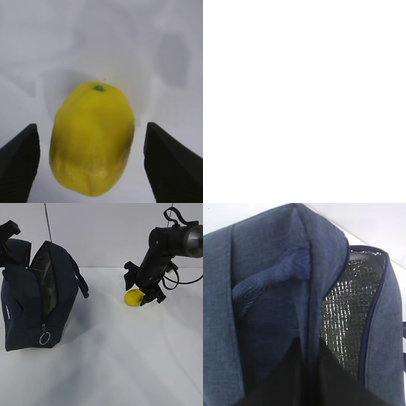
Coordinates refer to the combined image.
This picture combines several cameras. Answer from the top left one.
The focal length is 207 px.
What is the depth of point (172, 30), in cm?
11.7
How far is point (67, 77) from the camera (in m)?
0.15
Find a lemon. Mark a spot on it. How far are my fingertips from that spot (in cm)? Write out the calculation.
Where the fingertips would meet: at (90, 137), depth ≈ 12.1 cm
Lemon: at (91, 144), depth ≈ 10.4 cm
Forward = object depth - fingertip depth = 10.4 - 12.1 = -1.7 cm
Right of the fingertips ≈ 0.1 cm
Down from the fingertips ≈ 0.0 cm
Straight-line distance = sqrt(forward^2 + right^2 + down^2) = sqrt((-1.7)^2 + 0.1^2 + 0.0^2) = 1.7 cm
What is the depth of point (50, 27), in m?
0.14
